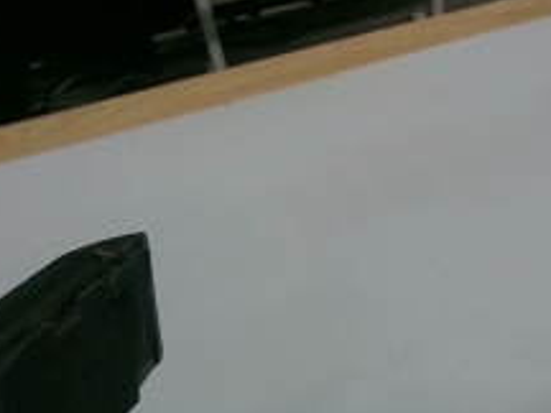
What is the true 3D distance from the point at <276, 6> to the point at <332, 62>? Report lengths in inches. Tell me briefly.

Roughly 71.7 inches.

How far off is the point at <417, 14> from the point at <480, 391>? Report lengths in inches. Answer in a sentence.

I'd say 78.1 inches.

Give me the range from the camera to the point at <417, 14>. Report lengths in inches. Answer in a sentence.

It's about 77.7 inches away.

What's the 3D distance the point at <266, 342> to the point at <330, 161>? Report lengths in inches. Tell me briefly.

Best guess: 5.2 inches.

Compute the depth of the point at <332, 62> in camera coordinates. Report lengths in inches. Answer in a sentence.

It's about 18.7 inches away.

